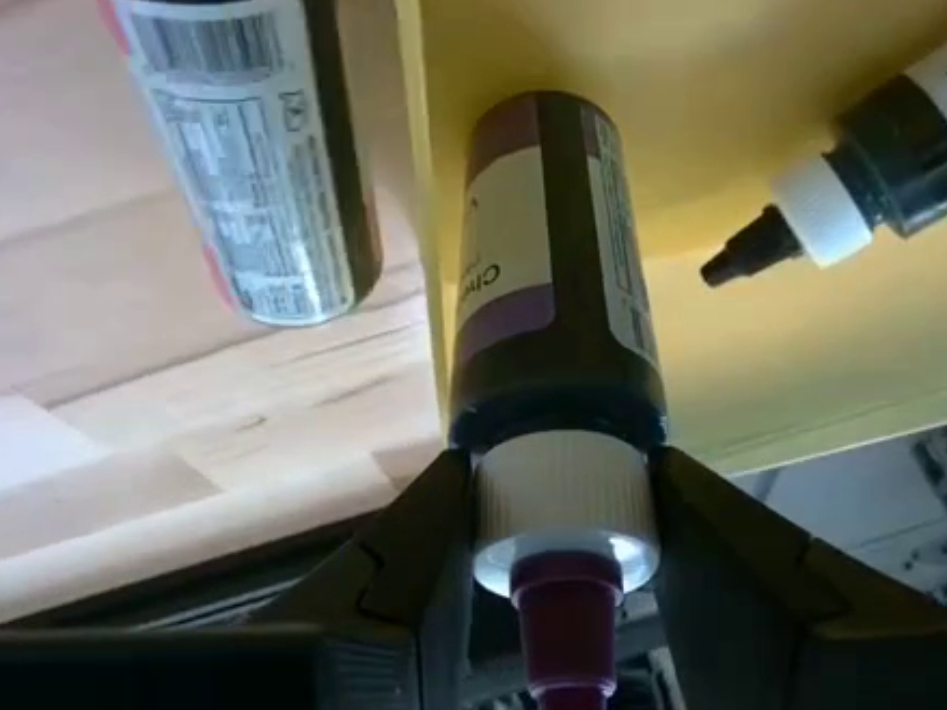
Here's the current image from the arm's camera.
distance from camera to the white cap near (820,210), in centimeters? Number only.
14.4
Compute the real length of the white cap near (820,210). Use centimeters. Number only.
2.2
